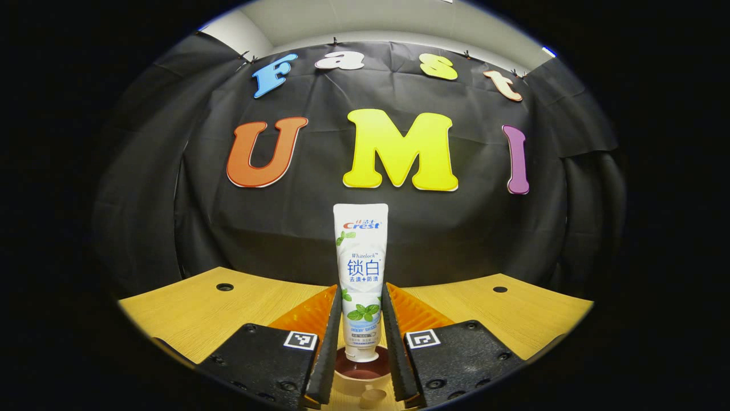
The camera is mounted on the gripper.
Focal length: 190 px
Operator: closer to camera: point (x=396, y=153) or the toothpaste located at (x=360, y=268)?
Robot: the toothpaste located at (x=360, y=268)
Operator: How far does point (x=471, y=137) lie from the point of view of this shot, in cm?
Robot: 48.8 centimetres
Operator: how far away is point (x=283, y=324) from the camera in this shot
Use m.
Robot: 0.076 metres
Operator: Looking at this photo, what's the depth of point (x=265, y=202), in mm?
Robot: 464 millimetres
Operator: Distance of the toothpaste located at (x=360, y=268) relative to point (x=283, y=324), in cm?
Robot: 6.6 centimetres
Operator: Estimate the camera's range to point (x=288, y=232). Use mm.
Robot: 459 millimetres
